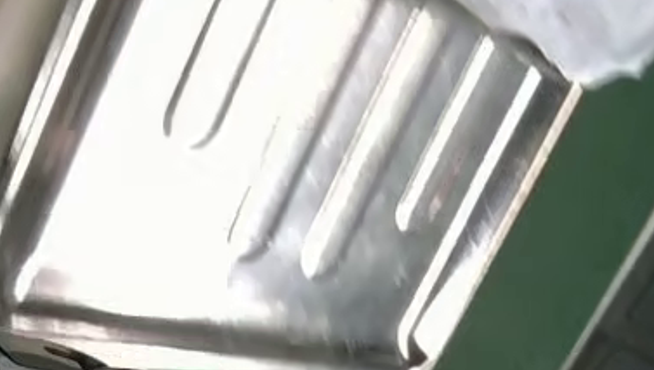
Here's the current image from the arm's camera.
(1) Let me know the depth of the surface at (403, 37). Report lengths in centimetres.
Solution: 26.7 centimetres
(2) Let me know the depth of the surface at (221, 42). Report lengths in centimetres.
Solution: 22.4 centimetres
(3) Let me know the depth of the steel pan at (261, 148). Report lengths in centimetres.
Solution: 24.4 centimetres
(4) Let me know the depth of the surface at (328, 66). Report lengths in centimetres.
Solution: 25.1 centimetres
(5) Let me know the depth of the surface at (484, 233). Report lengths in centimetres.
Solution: 32.5 centimetres
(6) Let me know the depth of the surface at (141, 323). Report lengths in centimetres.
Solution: 22.8 centimetres
